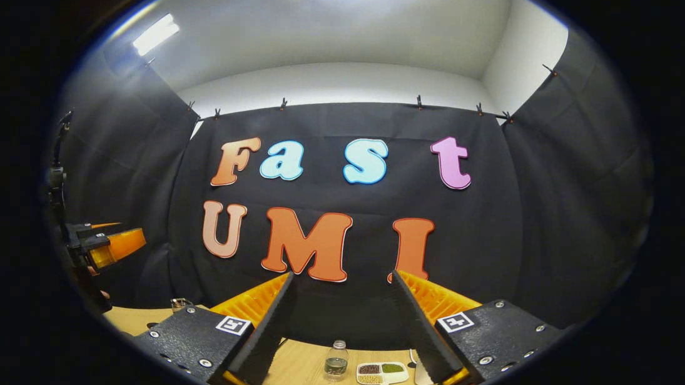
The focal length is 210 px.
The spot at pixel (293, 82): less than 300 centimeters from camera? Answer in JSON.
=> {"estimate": true}
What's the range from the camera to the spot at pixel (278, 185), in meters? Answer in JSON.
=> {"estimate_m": 0.898}
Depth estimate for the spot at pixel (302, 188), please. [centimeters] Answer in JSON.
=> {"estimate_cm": 88.6}
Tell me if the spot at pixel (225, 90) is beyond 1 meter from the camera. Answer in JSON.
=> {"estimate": true}
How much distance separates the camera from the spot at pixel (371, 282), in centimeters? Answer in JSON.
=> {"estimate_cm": 72.1}
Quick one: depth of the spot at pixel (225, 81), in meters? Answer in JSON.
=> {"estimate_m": 2.029}
